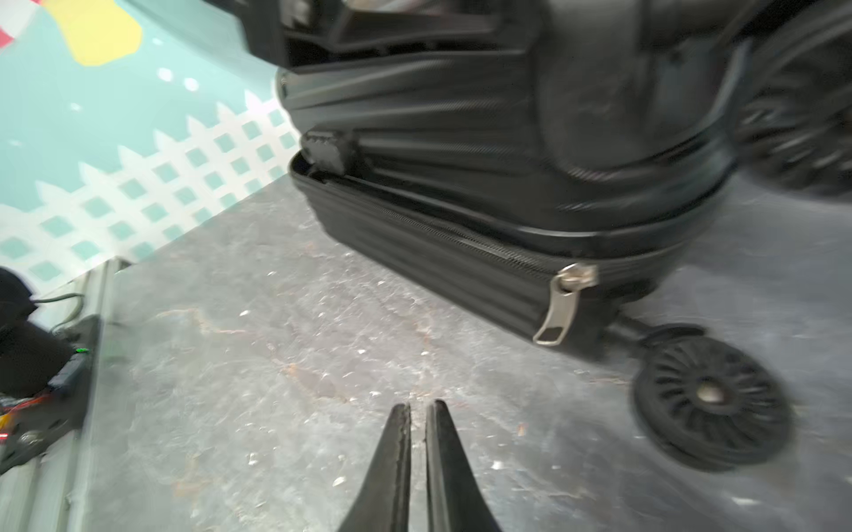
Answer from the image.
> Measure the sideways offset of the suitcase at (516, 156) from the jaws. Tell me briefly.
Approximately 40 mm to the right.
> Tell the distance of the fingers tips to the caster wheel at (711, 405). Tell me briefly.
147 mm.
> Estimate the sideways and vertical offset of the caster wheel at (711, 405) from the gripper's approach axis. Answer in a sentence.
The gripper should go 138 mm to the right and 34 mm down.
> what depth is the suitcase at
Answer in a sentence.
The suitcase sits about 126 mm away.
